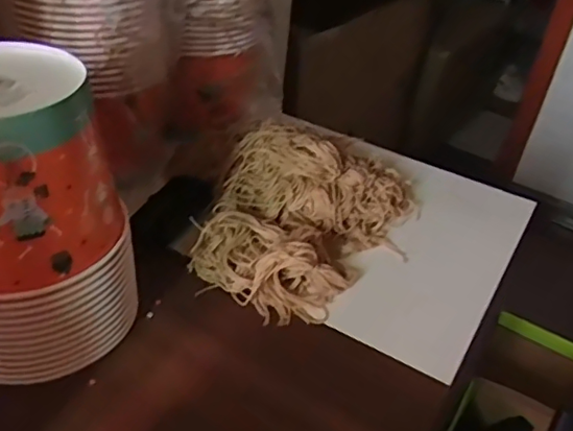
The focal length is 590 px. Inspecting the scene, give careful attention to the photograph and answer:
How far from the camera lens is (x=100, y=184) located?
17.76 inches

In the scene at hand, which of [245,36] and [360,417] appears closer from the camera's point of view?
[360,417]

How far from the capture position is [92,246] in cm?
45.2

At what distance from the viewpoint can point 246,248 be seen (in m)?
0.604

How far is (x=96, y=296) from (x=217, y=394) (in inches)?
4.92

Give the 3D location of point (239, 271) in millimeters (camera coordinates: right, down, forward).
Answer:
(-46, 55, 580)

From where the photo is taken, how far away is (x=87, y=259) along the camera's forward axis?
1.472 feet

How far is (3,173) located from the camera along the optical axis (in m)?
0.383

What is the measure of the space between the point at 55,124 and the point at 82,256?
0.102 m

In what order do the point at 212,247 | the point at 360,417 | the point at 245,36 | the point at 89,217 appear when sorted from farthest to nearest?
the point at 245,36 → the point at 212,247 → the point at 360,417 → the point at 89,217

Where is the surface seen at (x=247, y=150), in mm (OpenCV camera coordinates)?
(-43, -72, 664)

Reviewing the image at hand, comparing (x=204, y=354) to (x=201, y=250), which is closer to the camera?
(x=204, y=354)

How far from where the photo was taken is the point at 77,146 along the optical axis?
0.421m

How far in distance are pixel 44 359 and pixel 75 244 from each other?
110mm

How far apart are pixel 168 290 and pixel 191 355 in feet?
0.285

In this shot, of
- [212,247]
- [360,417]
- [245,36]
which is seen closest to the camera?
[360,417]

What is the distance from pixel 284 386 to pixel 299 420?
32 mm

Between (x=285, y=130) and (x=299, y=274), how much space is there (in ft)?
0.624

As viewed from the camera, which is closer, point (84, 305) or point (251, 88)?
point (84, 305)

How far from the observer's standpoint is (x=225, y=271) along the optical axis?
58.0 cm

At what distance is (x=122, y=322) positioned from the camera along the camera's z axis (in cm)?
52.8

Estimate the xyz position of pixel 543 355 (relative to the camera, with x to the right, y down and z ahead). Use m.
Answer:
(0.392, 0.213, 0.903)

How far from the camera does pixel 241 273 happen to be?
57.8 centimetres
